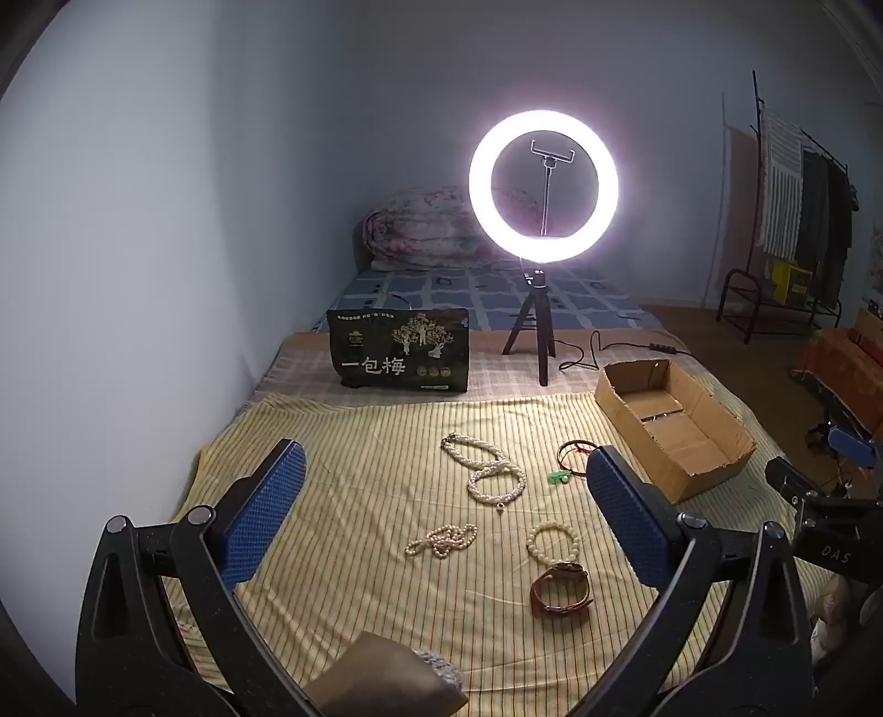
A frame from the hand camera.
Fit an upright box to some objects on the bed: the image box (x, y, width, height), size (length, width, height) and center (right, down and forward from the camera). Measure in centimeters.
- brown leather watch: [530, 562, 63, 55]; [6.4, 6.0, 2.5]; [12.2, 23.3, 26.4] cm

